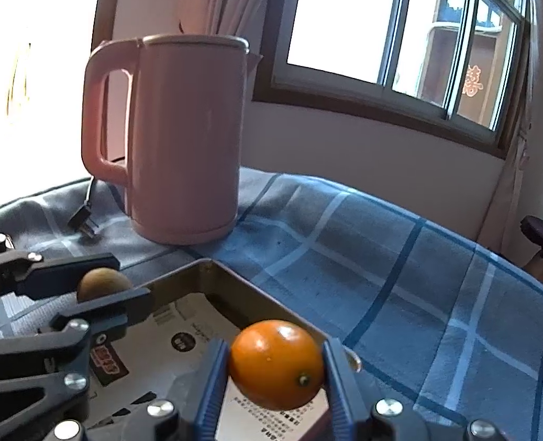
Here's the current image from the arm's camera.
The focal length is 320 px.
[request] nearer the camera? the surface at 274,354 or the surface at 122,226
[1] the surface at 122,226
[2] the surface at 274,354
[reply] 2
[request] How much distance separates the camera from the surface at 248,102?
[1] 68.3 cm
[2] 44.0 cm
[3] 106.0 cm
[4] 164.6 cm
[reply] 3
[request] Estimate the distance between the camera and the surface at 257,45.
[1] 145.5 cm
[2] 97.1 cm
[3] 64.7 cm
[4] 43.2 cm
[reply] 2
